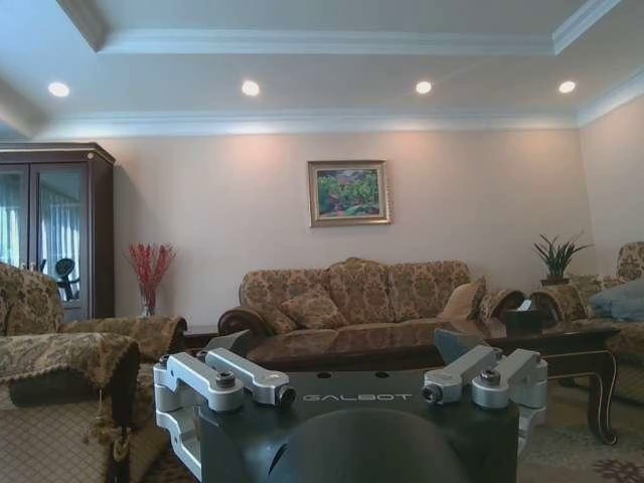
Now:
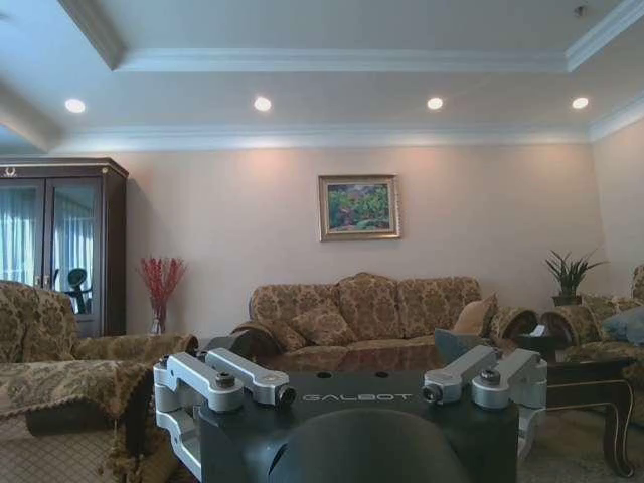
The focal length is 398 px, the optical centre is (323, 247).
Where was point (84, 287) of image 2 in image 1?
[72, 277]
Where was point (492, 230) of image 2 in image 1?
[481, 215]
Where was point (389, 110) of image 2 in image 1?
[378, 94]
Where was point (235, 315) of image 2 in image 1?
[226, 300]
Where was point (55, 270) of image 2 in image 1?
[42, 259]
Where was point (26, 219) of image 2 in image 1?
[11, 207]
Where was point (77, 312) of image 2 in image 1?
[65, 300]
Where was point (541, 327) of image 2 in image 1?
[528, 302]
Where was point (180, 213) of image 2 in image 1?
[169, 200]
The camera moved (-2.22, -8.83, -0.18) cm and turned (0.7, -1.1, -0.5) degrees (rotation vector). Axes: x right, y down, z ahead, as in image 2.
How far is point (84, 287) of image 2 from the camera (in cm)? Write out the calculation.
Match in image 1: (72, 277)
Lens distortion: small
With the camera's turn undone = (72, 277) rotated by (-0.7, 1.1, 0.5) degrees = (82, 279)
Disparity in y = 279 - 287 = -8 px, too small to triangulate
Depth by eye ≈ 318.9 cm
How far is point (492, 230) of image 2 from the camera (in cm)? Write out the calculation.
Match in image 1: (481, 215)
Lens distortion: small
With the camera's turn undone = (481, 215) rotated by (-0.7, 1.1, 0.5) degrees = (490, 221)
Disparity in y = 221 - 230 = -9 px, too small to triangulate
Depth by eye ≈ 396.7 cm
